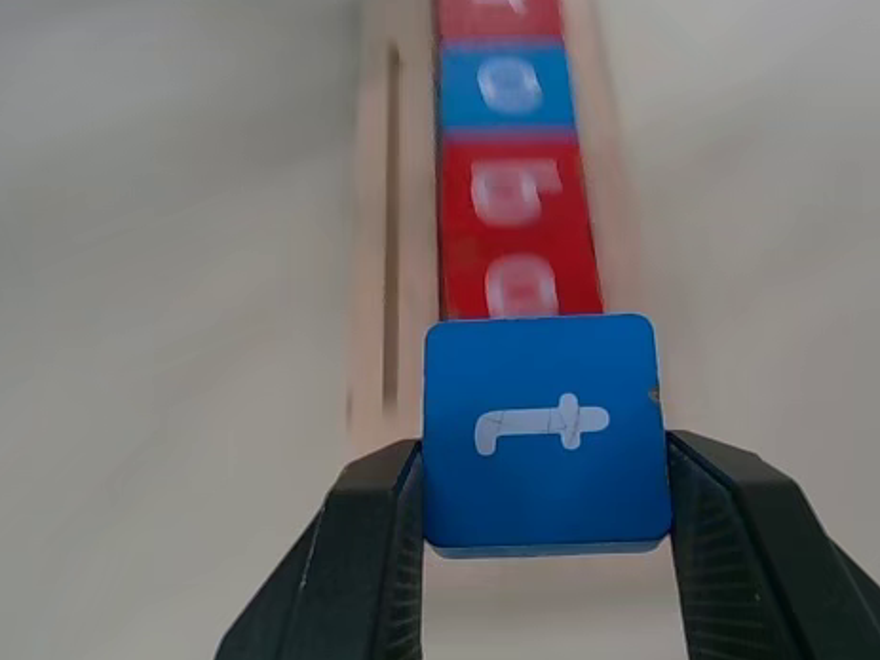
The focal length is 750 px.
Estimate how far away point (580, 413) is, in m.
0.096
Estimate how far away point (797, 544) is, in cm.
6.8
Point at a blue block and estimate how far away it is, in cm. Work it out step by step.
Position in the image: (542, 417)
Edge pixels: (422, 441), (661, 430)
Span in pixels = sqrt((661 - 422)^2 + (441 - 430)^2) = 239 px
Actual span ≈ 3.1 cm
Depth = focal length * actual span / span in pixels = 750 * 3.1 / 239 = 9.7 cm
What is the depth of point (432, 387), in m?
0.099
